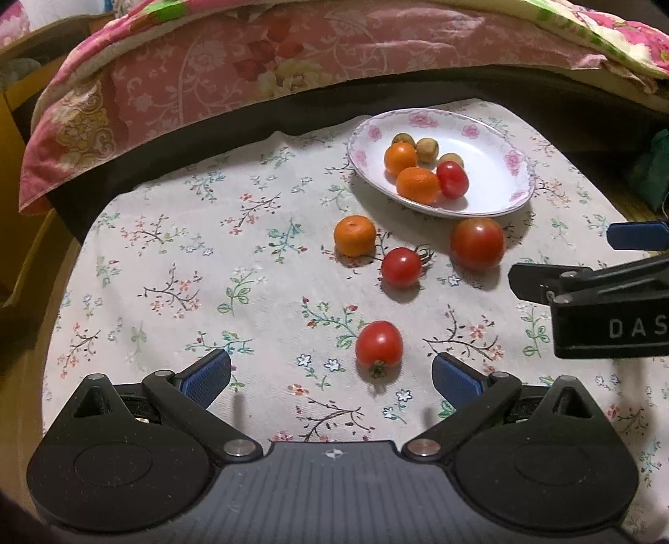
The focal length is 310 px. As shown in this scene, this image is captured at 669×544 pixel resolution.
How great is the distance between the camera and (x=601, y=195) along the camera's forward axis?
10.68 inches

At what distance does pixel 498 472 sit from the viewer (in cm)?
4.7

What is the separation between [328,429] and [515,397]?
11.6 centimetres

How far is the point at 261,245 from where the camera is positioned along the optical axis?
252mm

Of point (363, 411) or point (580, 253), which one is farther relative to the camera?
point (580, 253)

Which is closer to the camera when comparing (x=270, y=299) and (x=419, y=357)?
(x=419, y=357)

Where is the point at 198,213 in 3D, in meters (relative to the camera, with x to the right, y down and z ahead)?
(-0.137, -0.069, 0.280)

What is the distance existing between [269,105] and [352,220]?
0.661ft

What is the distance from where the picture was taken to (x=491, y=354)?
0.616 feet

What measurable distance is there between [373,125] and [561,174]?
235 millimetres

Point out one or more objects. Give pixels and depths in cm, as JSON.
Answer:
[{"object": "tangerine", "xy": [354, 234], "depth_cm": 22.5}, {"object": "white flowered plate", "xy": [497, 165], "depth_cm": 28.1}, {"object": "small tomato", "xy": [378, 345], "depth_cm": 17.6}, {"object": "large tomato", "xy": [478, 242], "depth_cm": 20.0}, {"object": "stem", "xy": [425, 257], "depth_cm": 22.8}]

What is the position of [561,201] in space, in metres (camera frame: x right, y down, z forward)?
(0.240, -0.089, 0.266)

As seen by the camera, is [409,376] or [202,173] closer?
[409,376]

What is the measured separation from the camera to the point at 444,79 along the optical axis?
34.3 cm

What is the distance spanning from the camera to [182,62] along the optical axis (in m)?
0.25

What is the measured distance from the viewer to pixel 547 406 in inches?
2.60

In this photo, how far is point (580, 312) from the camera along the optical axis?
0.07 m

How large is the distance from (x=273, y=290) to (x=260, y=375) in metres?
0.07
